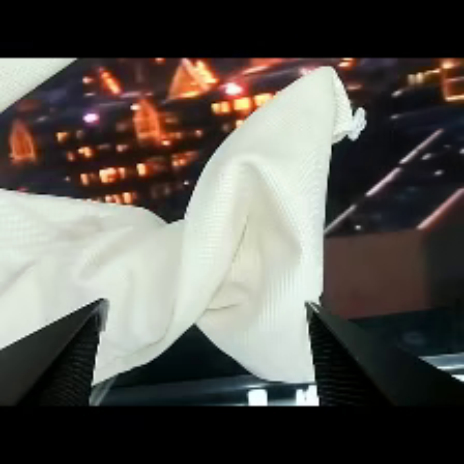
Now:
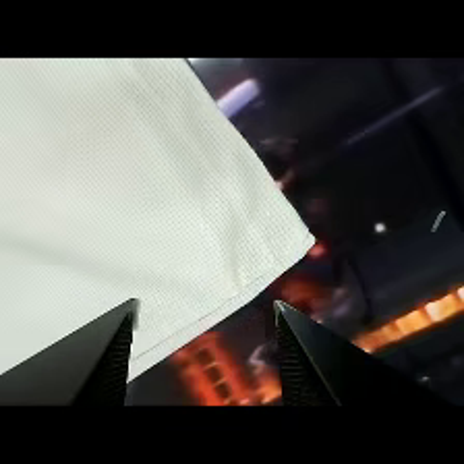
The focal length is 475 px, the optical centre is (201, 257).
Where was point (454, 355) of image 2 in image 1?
out of view
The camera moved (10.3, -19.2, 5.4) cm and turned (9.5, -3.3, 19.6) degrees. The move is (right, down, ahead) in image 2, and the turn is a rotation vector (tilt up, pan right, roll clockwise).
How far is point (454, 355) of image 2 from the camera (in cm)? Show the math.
Same point in image 1: out of view, so can't triangulate
Depth ≈ 23.8 cm
